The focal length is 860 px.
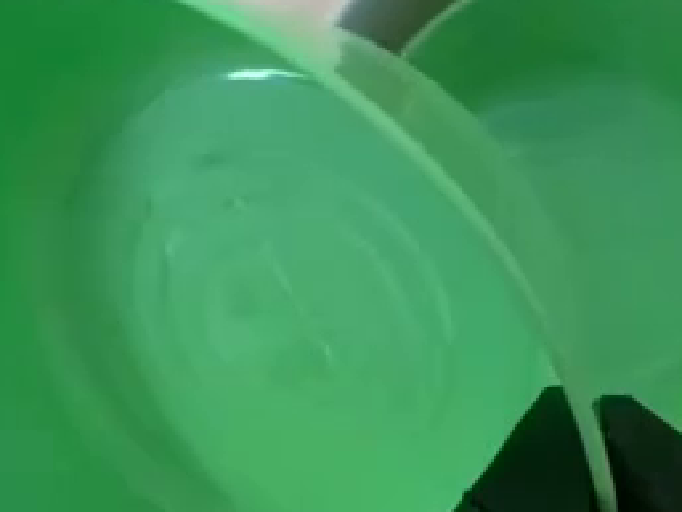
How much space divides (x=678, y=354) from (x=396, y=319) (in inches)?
4.88

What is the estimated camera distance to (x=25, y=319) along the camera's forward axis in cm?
14.2

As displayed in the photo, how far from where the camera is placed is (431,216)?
119 millimetres

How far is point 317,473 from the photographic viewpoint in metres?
0.14

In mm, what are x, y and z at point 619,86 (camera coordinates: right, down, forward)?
(76, -47, 228)

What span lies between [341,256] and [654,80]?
0.13 m

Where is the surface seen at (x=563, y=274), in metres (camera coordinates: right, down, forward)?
(0.061, 0.005, 0.227)

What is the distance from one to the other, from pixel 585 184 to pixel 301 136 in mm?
131

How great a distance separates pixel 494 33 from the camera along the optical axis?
0.21 metres

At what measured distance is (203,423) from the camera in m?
0.14

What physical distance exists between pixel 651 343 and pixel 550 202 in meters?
0.05

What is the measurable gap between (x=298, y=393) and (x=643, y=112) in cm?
14.2

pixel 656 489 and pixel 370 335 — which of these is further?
pixel 370 335

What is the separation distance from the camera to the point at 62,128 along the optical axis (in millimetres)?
129

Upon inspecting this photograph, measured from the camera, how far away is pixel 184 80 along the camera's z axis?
4.87 inches

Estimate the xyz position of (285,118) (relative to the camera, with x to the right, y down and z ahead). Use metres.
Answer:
(-0.007, -0.019, 0.121)

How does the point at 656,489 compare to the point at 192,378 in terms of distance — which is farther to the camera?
the point at 192,378

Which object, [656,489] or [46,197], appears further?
[46,197]

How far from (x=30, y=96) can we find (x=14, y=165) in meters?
0.01

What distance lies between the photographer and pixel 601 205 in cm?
23.0

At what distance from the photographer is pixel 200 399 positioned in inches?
5.60
